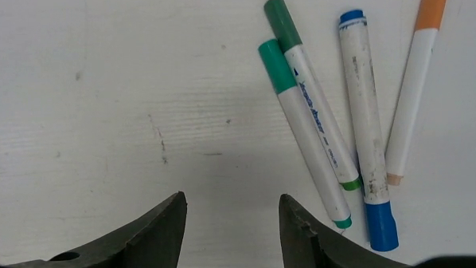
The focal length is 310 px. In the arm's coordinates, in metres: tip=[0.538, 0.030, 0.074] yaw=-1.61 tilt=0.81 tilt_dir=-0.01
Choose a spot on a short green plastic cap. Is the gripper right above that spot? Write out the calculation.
Short green plastic cap: at (275, 8)
Where the gripper would land: (237, 185)
Gap right in the image ~ 0.022 m
Gap up in the image ~ 0.106 m
Image right, in the arm's axes = (cos(yaw), sin(yaw)) = (cos(-1.61), sin(-1.61)) = (-0.039, -0.999)
Image up, in the arm's axes = (-sin(yaw), cos(yaw)) = (0.999, -0.039)
Move = gap right * image right + gap up * image up = 0.022 * (-0.039, -0.999) + 0.106 * (0.999, -0.039) = (0.105, -0.026) m
Goal = tip + move = (0.538, 0.030) + (0.105, -0.026) = (0.643, 0.004) m
Distance to move = sqrt(0.105**2 + (-0.026)**2) = 0.108 m
Lined up (within 0.02 m)? 0.108 >= 0.02, so no
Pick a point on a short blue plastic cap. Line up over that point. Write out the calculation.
Short blue plastic cap: at (381, 223)
Where the gripper would land: (237, 185)
Gap right in the image ~ 0.089 m
Gap up in the image ~ -0.021 m
Image right, in the arm's axes = (cos(yaw), sin(yaw)) = (cos(-1.61), sin(-1.61)) = (-0.039, -0.999)
Image up, in the arm's axes = (-sin(yaw), cos(yaw)) = (0.999, -0.039)
Move = gap right * image right + gap up * image up = 0.089 * (-0.039, -0.999) + (-0.021) * (0.999, -0.039) = (-0.024, -0.088) m
Goal = tip + move = (0.538, 0.030) + (-0.024, -0.088) = (0.514, -0.058) m
Distance to move = sqrt((-0.024)**2 + (-0.088)**2) = 0.091 m
Lined up before moving (within 0.02 m)? 0.091 >= 0.02, so no
